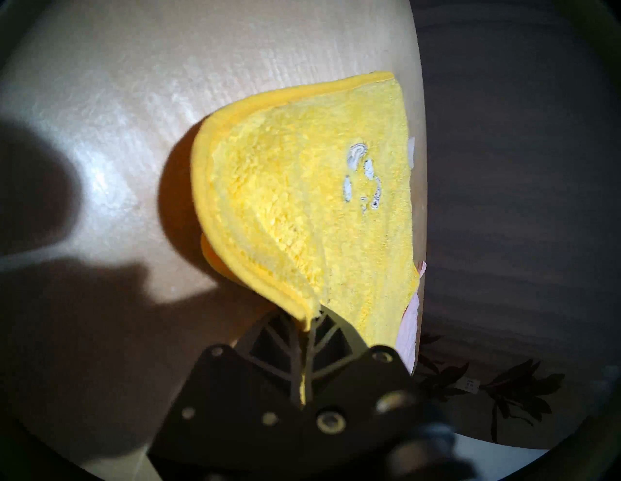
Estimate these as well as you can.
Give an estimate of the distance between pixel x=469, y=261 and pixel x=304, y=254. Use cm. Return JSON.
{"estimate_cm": 119.7}
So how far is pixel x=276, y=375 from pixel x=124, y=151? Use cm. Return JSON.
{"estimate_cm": 8.4}
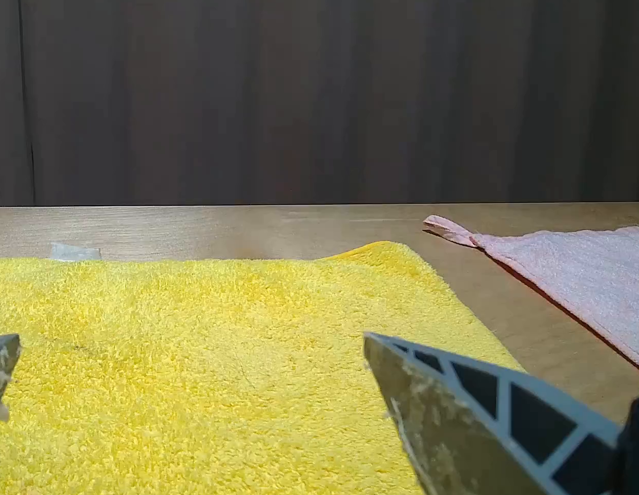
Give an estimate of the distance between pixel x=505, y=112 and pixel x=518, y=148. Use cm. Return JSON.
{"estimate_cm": 8.9}
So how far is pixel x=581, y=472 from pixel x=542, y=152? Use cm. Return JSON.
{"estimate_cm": 119.7}
